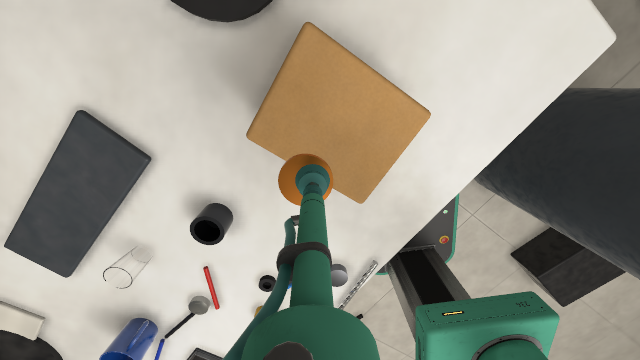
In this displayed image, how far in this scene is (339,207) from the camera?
0.56 m

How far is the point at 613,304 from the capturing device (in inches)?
71.07

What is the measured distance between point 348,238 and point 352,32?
0.44 metres

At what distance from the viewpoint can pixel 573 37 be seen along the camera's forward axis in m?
0.44

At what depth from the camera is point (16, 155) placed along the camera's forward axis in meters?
0.49

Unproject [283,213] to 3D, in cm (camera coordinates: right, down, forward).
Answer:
(-8.6, 7.9, 56.0)

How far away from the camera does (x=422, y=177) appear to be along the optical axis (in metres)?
0.54

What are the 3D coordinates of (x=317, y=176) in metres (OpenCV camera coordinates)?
(-0.002, -0.003, 0.207)

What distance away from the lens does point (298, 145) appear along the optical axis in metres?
0.36

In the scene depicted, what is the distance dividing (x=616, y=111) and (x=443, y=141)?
0.72 m

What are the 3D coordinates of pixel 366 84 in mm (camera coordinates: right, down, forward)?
(64, -132, 330)

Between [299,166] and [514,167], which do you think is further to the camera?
[514,167]

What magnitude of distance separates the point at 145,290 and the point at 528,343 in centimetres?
95.2

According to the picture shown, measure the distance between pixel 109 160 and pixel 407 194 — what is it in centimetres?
63.8

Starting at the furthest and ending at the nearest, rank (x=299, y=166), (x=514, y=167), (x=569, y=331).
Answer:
(x=569, y=331) → (x=514, y=167) → (x=299, y=166)

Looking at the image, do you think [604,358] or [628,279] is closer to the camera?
[628,279]

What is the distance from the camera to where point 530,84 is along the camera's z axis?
46.8cm

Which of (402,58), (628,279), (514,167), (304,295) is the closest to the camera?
(304,295)

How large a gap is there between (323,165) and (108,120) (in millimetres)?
505

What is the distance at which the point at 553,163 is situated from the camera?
84.2 cm

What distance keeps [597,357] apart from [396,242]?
2.95 m

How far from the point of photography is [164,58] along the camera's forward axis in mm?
435

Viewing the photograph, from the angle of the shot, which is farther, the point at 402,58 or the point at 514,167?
the point at 514,167
